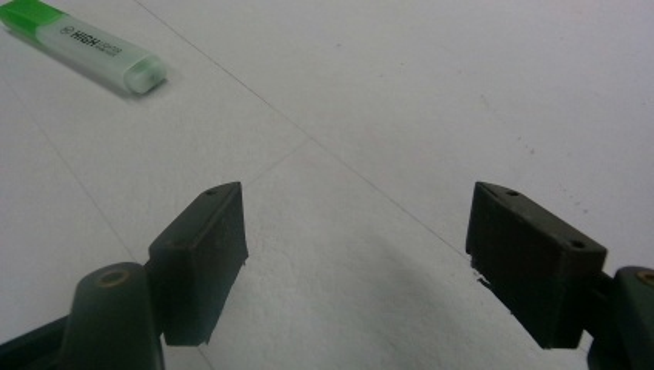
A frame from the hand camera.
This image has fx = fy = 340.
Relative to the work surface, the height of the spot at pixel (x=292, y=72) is 0.0 cm.
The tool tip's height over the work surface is 2.8 cm.
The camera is 12.7 cm above the work surface.
